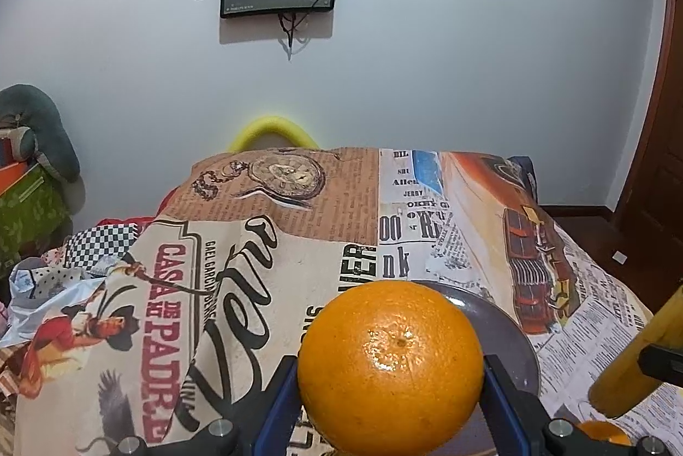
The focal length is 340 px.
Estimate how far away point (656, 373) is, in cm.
13.5
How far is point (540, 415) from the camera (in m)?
0.079
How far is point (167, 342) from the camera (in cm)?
25.5
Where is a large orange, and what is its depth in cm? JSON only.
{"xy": [390, 361], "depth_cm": 9.3}
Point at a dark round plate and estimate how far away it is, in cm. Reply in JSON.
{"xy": [499, 333], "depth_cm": 31.4}
